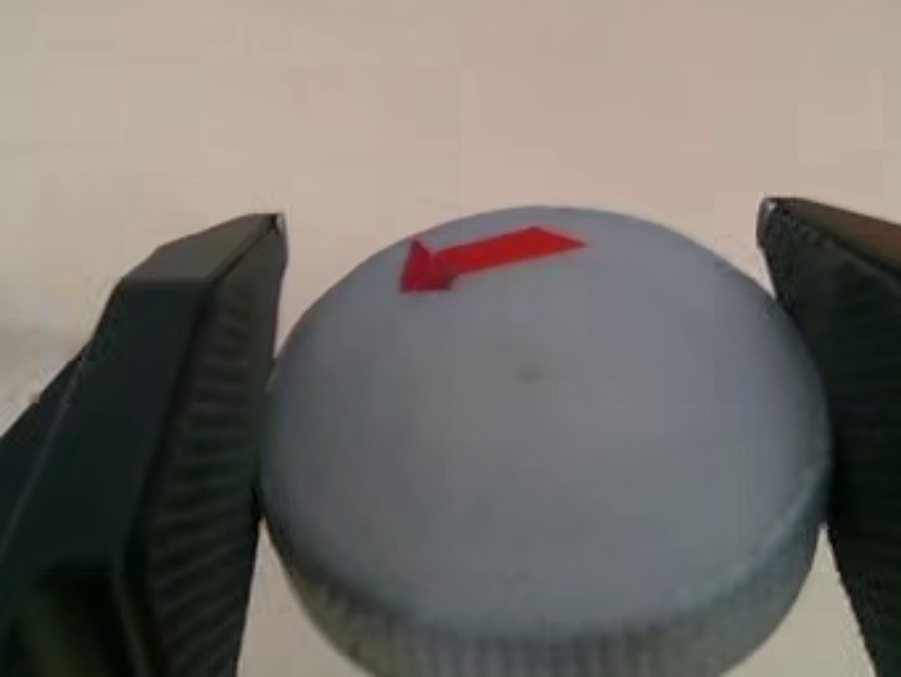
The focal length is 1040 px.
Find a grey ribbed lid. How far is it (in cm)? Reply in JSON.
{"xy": [546, 470], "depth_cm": 7.3}
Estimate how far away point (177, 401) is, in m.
0.066
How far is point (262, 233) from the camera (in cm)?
9.1
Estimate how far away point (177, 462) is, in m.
0.064
